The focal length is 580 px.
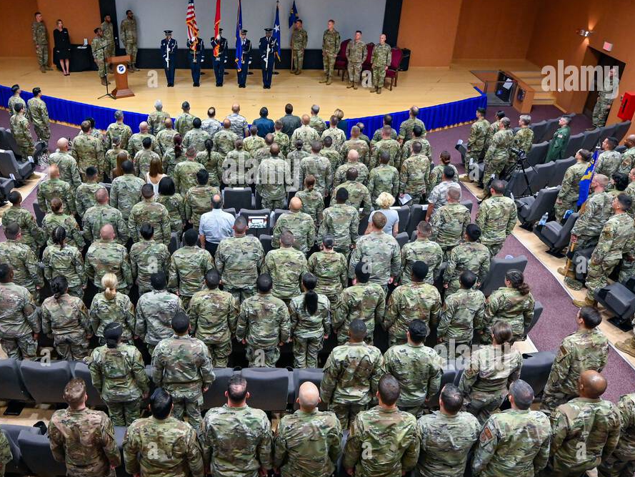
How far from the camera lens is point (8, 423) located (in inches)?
213

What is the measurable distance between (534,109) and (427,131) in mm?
3425

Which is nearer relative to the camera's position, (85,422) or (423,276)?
(85,422)

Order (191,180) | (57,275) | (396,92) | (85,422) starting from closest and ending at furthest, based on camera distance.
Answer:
(85,422) < (57,275) < (191,180) < (396,92)

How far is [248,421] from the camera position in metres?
3.94

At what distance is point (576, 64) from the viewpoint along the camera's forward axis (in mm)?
14646

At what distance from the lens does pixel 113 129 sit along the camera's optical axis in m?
9.16

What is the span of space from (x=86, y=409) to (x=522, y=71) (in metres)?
15.0

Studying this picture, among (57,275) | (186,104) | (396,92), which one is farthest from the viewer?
(396,92)

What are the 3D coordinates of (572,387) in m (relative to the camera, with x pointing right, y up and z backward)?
(2.20, -1.28, -5.38)

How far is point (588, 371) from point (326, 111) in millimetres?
9247

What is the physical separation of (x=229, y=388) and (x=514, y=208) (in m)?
4.79

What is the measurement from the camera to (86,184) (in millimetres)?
7208

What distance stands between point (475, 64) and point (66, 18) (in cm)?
1117

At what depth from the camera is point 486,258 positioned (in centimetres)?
613

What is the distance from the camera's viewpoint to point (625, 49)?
12.9 metres

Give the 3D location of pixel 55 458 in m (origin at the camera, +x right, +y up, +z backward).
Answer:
(-1.91, -1.60, -4.17)

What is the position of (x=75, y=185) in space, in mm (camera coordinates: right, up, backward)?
(-3503, 761, -8095)

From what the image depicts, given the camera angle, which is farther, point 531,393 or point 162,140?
point 162,140

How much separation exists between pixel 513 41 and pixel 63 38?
12.2 meters

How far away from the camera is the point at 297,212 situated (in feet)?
21.0

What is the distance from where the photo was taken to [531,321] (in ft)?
20.2

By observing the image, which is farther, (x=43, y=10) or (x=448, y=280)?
(x=43, y=10)
